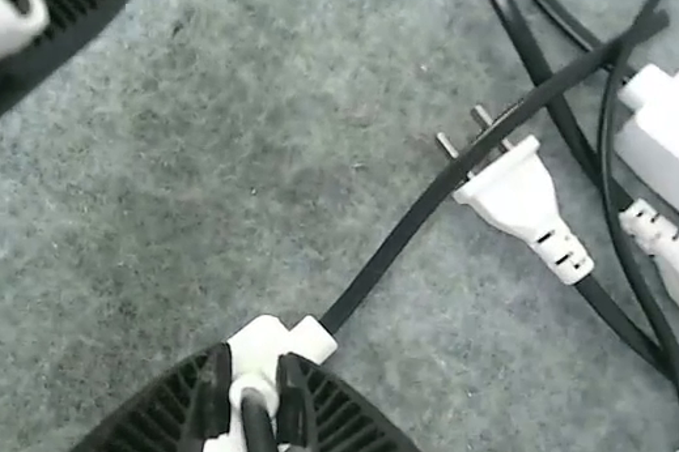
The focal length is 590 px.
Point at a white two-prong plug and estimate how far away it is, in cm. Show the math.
Location: (510, 193)
Endpoints: (490, 163), (593, 263)
Apparent size = sqrt((593 - 490)**2 + (263 - 163)**2) = 144 px
True size ~ 3.9 cm
Distance from the camera = focal length * true size / apparent size = 590 * 3.9 / 144 = 16.0 cm
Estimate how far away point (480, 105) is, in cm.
15.8
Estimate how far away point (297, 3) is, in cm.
15.8
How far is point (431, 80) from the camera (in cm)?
15.9
